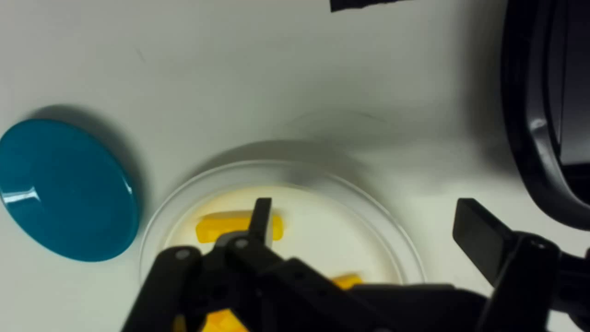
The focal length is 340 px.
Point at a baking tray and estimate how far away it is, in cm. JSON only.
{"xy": [525, 106], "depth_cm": 13.6}
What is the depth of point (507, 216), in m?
0.18
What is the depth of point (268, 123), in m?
0.19
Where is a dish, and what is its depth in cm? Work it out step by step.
Location: (69, 188)
Opposite edges: (7, 131), (125, 249)
Span in the image = √((125 − 7)² + (249 − 131)²) = 167 px
Real span ≈ 9.8 cm
Distance from the camera = focal length × real span ÷ span in the image = 340 × 9.8 ÷ 167 = 20.0 cm
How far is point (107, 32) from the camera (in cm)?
18.2
